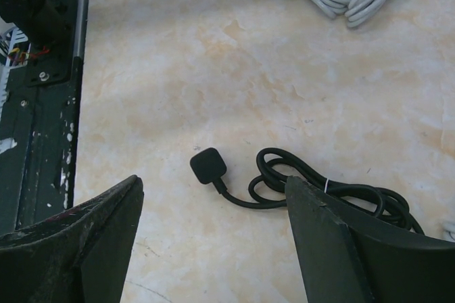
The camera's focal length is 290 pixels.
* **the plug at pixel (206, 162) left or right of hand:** Left.
